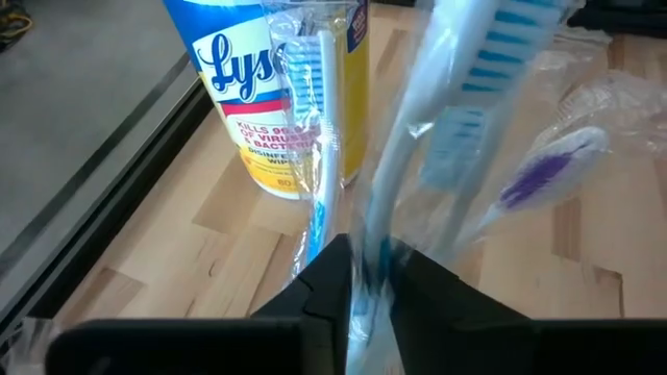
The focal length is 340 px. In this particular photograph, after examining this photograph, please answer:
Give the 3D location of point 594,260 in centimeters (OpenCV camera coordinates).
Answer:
(18.5, 5.0, 23.9)

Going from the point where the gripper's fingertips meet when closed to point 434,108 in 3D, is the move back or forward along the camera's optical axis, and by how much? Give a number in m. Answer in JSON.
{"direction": "back", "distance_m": 0.026}

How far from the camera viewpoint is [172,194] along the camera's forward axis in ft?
0.967

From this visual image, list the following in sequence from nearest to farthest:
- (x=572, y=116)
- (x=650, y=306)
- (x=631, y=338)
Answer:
(x=631, y=338), (x=650, y=306), (x=572, y=116)

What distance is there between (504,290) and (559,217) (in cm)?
7.7

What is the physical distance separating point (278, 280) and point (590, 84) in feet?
1.127

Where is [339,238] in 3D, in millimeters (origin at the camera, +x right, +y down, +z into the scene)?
(1, 15, 105)

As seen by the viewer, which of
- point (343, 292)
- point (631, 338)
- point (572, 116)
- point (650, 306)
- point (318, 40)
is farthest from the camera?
point (572, 116)

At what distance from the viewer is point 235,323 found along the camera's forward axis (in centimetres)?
3.6

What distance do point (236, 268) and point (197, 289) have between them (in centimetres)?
3.1

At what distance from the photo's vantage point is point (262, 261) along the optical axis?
0.250 meters

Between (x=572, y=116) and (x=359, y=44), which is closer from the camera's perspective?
(x=359, y=44)

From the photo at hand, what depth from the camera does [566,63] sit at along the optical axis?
0.341 m

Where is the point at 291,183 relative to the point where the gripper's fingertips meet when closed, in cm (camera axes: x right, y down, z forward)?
(-4.3, -2.4, 13.8)

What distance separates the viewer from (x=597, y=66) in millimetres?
337

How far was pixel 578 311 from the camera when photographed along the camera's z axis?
222 mm

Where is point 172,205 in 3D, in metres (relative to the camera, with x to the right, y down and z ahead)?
(-0.141, 0.013, 0.288)

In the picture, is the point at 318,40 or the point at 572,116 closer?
the point at 318,40

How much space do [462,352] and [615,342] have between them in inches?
0.90

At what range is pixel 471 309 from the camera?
0.201ft

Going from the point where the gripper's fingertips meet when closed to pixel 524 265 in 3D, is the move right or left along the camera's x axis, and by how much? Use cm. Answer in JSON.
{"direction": "right", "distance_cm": 12.5}

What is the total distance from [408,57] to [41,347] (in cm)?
40.4

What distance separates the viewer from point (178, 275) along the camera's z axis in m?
0.251

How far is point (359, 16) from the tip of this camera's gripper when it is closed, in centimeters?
12.3

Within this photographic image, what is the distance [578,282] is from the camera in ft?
0.762

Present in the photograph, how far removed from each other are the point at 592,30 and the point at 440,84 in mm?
406

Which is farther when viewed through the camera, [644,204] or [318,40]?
[644,204]
